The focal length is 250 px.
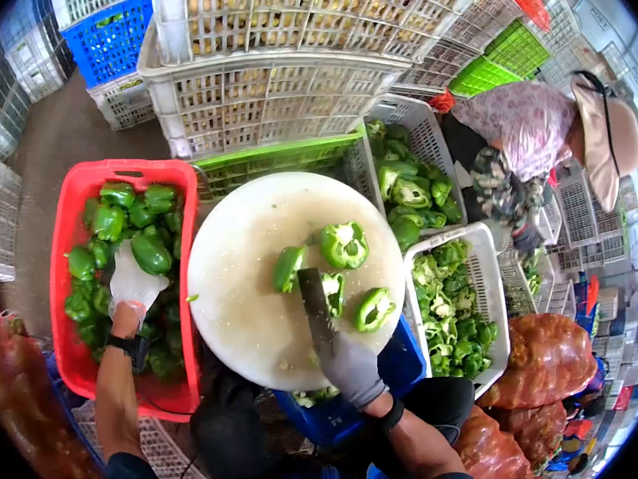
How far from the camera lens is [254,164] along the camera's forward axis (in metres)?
0.63

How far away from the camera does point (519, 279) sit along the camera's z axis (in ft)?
2.58

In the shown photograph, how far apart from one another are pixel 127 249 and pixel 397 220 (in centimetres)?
62.9

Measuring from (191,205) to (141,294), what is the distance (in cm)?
21.1

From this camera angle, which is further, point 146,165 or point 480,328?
point 480,328

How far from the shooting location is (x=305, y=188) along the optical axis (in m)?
0.55

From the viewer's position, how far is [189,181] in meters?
0.47

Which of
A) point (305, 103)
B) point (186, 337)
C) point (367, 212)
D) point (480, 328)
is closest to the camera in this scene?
point (186, 337)

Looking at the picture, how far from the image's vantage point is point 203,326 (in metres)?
0.42

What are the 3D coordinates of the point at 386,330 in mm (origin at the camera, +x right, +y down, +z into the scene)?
(152, 208, 519)

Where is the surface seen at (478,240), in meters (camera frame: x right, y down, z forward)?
(0.568, 0.013, 0.741)

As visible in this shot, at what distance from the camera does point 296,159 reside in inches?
27.00

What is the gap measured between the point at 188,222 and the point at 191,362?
11.39 inches

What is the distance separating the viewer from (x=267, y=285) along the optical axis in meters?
0.48

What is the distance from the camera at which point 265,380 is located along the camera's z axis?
0.42 metres

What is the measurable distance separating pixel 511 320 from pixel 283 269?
1.02 meters

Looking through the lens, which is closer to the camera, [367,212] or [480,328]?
[367,212]

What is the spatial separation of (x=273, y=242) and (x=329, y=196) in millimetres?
167

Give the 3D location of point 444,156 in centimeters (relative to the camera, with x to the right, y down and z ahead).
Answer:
(43.4, -27.8, 72.9)

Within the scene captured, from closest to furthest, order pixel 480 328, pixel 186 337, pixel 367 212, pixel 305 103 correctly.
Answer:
pixel 186 337
pixel 305 103
pixel 367 212
pixel 480 328

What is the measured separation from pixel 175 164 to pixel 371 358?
0.55 m

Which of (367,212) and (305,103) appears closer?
(305,103)

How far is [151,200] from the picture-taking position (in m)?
0.51
